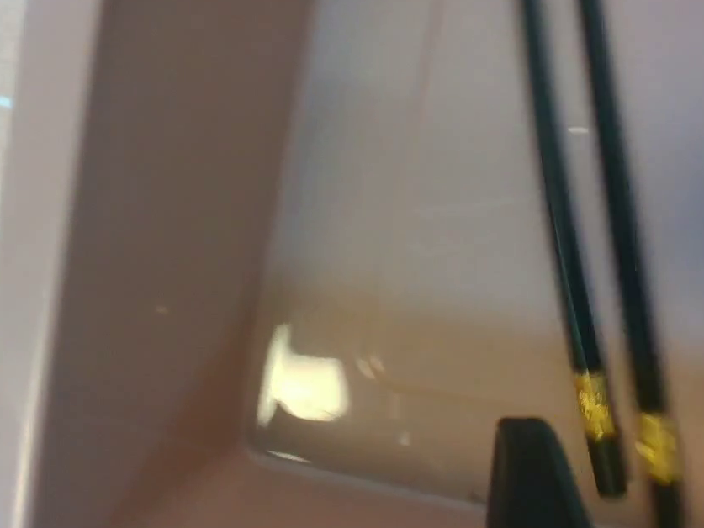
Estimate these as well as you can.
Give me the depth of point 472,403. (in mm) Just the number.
234
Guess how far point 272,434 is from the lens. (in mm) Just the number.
240
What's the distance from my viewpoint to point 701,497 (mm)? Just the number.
227
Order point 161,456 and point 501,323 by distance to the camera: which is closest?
point 161,456
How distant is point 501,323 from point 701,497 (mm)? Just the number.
80
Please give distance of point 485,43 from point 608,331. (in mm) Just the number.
94
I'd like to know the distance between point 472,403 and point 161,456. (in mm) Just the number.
95
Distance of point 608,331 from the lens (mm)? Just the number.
228
